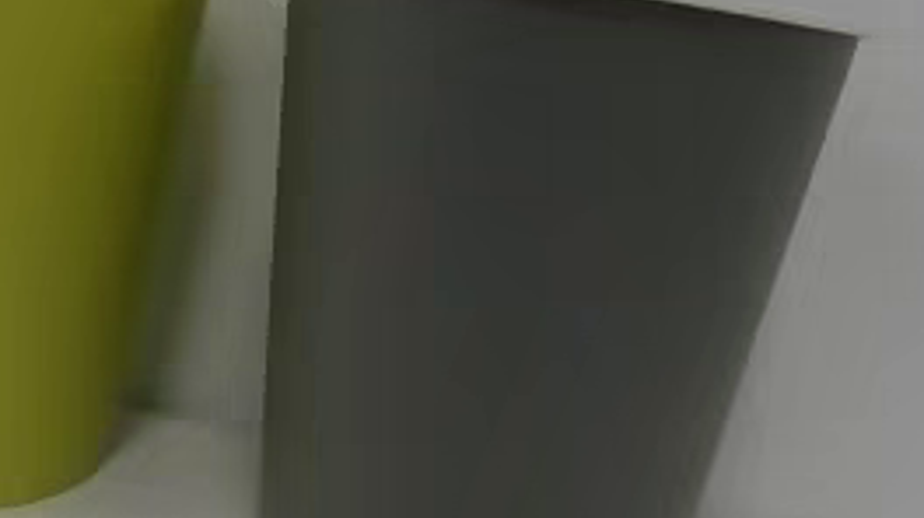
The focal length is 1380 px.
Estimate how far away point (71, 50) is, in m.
0.468
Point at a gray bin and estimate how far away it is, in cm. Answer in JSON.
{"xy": [516, 302], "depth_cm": 42.2}
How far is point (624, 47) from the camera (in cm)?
39.0
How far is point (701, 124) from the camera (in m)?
0.403
